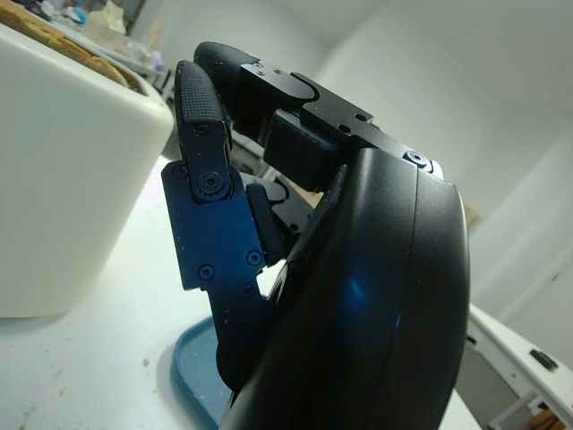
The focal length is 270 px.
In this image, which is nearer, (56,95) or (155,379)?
(56,95)

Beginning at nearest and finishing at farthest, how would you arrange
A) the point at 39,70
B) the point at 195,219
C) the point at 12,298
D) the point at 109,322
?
the point at 195,219
the point at 39,70
the point at 12,298
the point at 109,322

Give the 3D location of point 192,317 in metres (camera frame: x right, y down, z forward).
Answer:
(-0.078, 0.095, 0.241)

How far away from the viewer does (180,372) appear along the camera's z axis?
19.0cm

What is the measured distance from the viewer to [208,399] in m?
0.185

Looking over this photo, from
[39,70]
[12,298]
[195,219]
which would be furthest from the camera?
[12,298]

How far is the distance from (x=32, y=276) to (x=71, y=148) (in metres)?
0.085

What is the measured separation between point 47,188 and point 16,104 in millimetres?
44

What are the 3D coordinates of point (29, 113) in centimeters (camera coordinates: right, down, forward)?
(-11.0, -4.3, 11.7)

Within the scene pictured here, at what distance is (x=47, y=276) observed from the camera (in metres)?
0.164

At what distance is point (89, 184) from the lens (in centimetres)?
15.2

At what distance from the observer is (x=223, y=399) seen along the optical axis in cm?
19.1

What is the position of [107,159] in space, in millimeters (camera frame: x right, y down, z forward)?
(-95, -29, 150)

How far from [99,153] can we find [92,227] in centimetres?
5.2

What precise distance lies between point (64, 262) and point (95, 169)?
67mm

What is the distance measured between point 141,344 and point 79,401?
51 mm

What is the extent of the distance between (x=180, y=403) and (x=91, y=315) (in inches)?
3.44

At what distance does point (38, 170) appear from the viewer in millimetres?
131

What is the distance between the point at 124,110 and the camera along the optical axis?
0.458 feet

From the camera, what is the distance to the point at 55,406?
0.456ft

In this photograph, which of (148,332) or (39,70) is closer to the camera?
(39,70)

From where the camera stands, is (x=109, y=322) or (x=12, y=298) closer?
(x=12, y=298)

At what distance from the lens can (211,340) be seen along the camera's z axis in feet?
0.741
